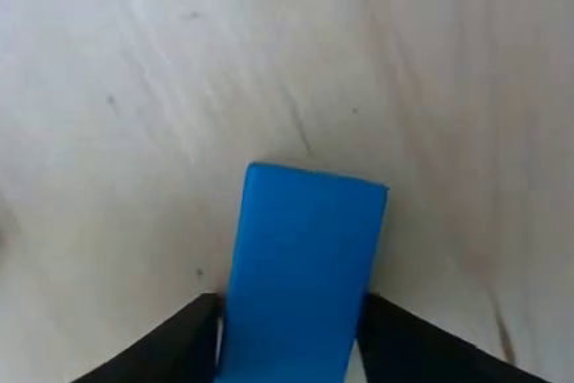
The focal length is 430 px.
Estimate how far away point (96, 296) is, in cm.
10.4
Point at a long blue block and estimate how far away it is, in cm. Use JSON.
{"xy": [309, 223], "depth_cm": 8.4}
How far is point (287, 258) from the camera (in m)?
0.086
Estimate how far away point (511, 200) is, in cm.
9.2
